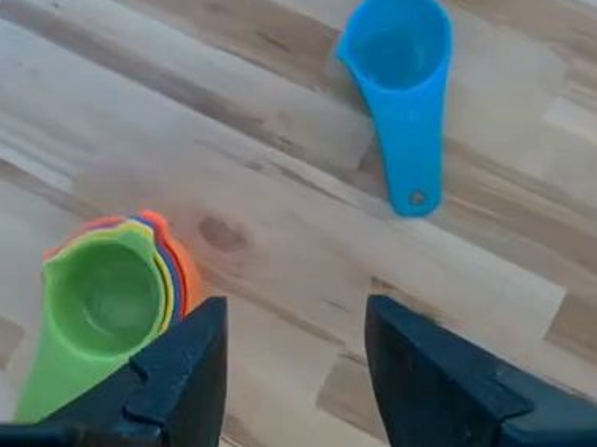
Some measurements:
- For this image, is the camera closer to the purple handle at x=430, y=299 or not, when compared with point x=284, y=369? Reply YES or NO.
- I can't answer that: there isn't a purple handle in the photo.
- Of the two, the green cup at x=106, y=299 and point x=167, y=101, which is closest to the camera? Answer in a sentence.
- Depth-wise, of the green cup at x=106, y=299 and point x=167, y=101, the nearer is the green cup at x=106, y=299.
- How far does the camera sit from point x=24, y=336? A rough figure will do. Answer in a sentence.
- Looking through the camera, point x=24, y=336 is about 13 in away.
